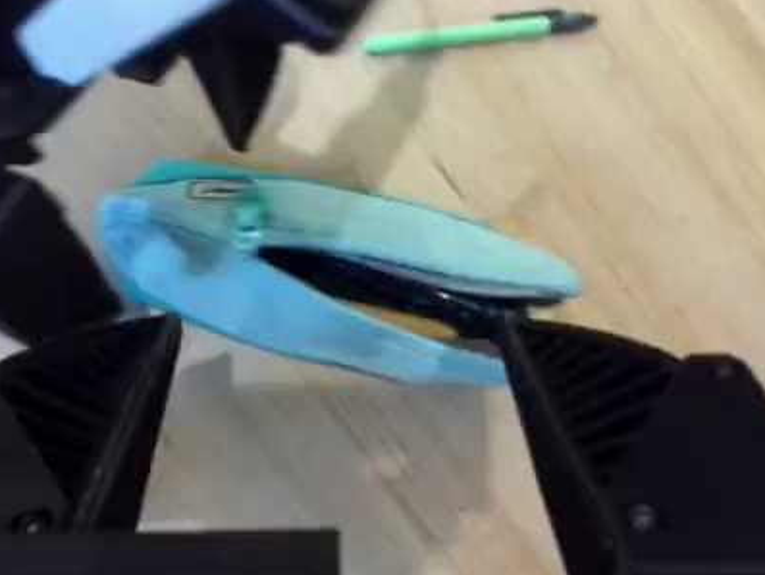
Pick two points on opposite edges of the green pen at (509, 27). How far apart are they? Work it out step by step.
True span ≈ 14.4 cm
Edge pixels: (364, 45), (594, 17)
Span in the image = √((594 − 364)² + (45 − 17)²) = 232 px
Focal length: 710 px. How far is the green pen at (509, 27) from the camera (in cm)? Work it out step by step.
Depth = focal length × true span / span in the image = 710 × 14.4 / 232 = 44.1 cm
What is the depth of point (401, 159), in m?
0.406
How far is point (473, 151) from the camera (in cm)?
41.3
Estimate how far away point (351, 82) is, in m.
0.408
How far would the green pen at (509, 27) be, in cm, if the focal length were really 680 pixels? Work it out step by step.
Depth = focal length × true span / span in the image = 680 × 14.4 / 232 = 42.2 cm
